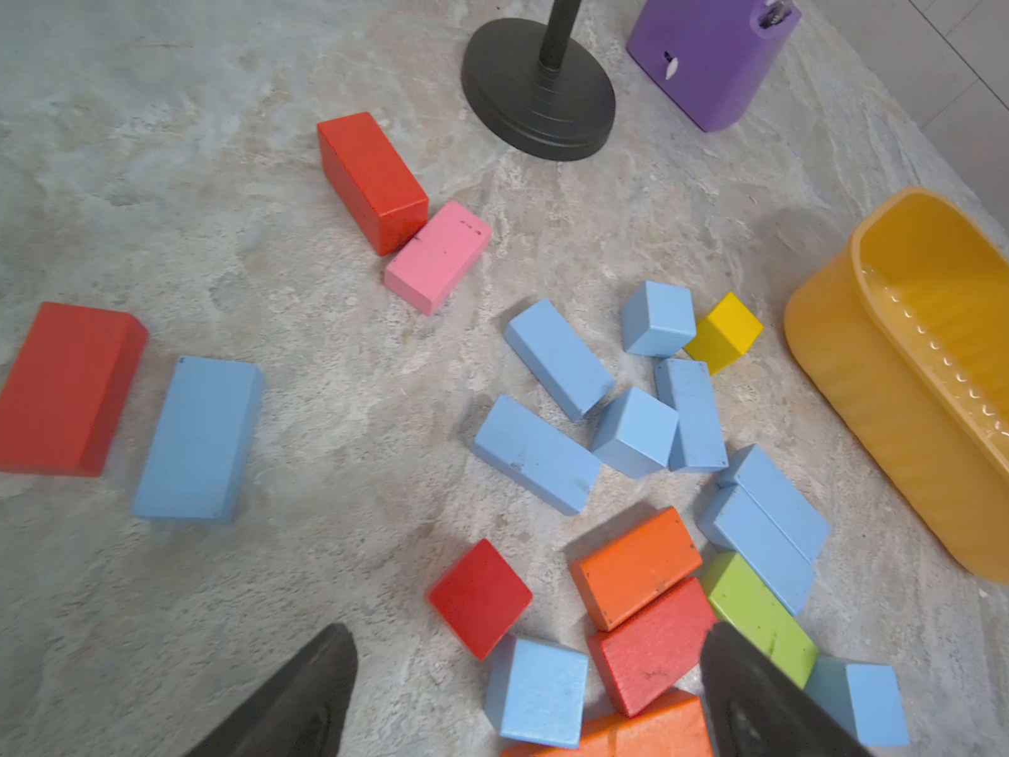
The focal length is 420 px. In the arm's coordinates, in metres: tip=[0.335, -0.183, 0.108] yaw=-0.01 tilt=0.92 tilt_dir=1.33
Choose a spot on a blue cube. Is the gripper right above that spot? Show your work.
Blue cube: at (537, 689)
Where the gripper would land: (480, 621)
Error right in the image: about 0.022 m
Error up in the image: about -0.021 m
Image right, in the arm's axes = (cos(yaw), sin(yaw)) = (cos(-0.01), sin(-0.01)) = (1.000, -0.010)
Image up, in the arm's axes = (-sin(yaw), cos(yaw)) = (0.010, 1.000)
Move = error right * image right + error up * image up = 0.022 * (1.000, -0.010) + (-0.021) * (0.010, 1.000) = (0.022, -0.021) m
Goal = tip + move = (0.335, -0.183) + (0.022, -0.021) = (0.357, -0.204) m
Length of the move = sqrt(0.022^2 + (-0.021)^2) = 0.030 m
Lined up (within 0.02 m)? 0.030 >= 0.02, so no
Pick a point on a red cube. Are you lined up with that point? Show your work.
Red cube: at (480, 597)
Where the gripper would land: (480, 621)
Error right in the image: about -0.001 m
Error up in the image: about 0.007 m
Image right, in the arm's axes = (cos(yaw), sin(yaw)) = (cos(-0.01), sin(-0.01)) = (1.000, -0.010)
Image up, in the arm's axes = (-sin(yaw), cos(yaw)) = (0.010, 1.000)
Move = error right * image right + error up * image up = -0.001 * (1.000, -0.010) + 0.007 * (0.010, 1.000) = (-0.001, 0.007) m
Goal = tip + move = (0.335, -0.183) + (-0.001, 0.007) = (0.334, -0.176) m
Length of the move = sqrt((-0.001)^2 + 0.007^2) = 0.007 m
Lined up (within 0.02 m)? 0.007 < 0.02, so yes
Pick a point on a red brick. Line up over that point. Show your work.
Red brick: at (61, 386)
Where the gripper would land: (480, 621)
Error right in the image: about -0.154 m
Error up in the image: about 0.072 m
Image right, in the arm's axes = (cos(yaw), sin(yaw)) = (cos(-0.01), sin(-0.01)) = (1.000, -0.010)
Image up, in the arm's axes = (-sin(yaw), cos(yaw)) = (0.010, 1.000)
Move = error right * image right + error up * image up = -0.154 * (1.000, -0.010) + 0.072 * (0.010, 1.000) = (-0.153, 0.074) m
Goal = tip + move = (0.335, -0.183) + (-0.153, 0.074) = (0.182, -0.109) m
Length of the move = sqrt((-0.153)^2 + 0.074^2) = 0.170 m
Already lined up (within 0.02 m)? 0.170 >= 0.02, so no
